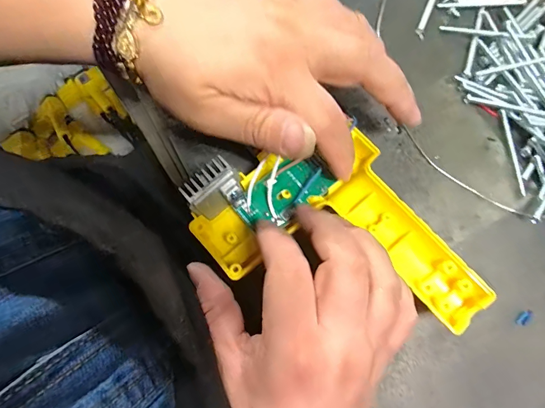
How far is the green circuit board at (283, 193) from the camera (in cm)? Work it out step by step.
Opposite edges: (243, 220), (322, 168)
Real size ≈ 5.9 cm
Size in pixels = √((322 − 243)² + (220 − 168)²) = 95 px
Focal length ≈ 350 px
Depth = focal length × real size / size in pixels = 350 × 5.9 / 95 = 21.7 cm
